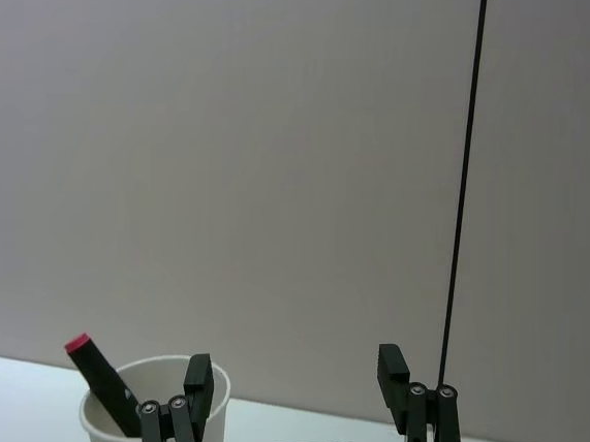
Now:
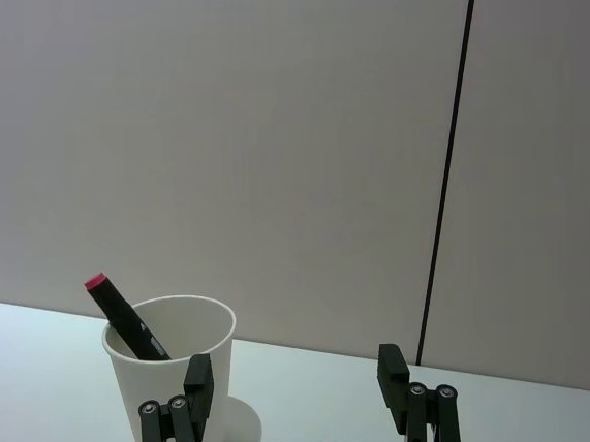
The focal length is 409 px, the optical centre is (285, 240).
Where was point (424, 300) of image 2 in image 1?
[439, 357]
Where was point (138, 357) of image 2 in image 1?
[122, 431]
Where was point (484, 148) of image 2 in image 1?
[497, 194]
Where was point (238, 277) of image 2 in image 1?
[238, 331]
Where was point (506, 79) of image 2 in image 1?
[517, 122]
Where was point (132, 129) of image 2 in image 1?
[130, 178]
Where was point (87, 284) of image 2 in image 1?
[68, 346]
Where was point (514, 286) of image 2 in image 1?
[538, 342]
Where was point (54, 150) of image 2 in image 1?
[51, 199]
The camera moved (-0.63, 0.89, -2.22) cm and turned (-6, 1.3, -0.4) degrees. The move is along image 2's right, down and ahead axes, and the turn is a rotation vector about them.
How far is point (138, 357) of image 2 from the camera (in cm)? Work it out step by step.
Match in image 1: (122, 431)
Lens distortion: small
Corrected for the turn = (122, 431) rotated by (6, -1.3, 0.4) degrees = (117, 381)
Shift in y = 381 - 357 = 24 px
Pixels from centre = 381 - 240 = 141 px
Depth = (focal length * move down - pixels from centre * move ahead) / shift = (409 * 0.89 - 141 * (-2.22)) / 24 = (364.01 - (-313.02)) / 24 = 677.03 / 24 = 28.2 cm
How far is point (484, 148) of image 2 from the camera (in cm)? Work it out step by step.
Match in image 1: (497, 194)
Lens distortion: small
Corrected for the turn = (497, 194) rotated by (6, -1.3, 0.4) degrees = (489, 152)
Shift in x = 489 - 484 = 5 px, too small to triangulate
Depth by eye ~ 33.7 cm
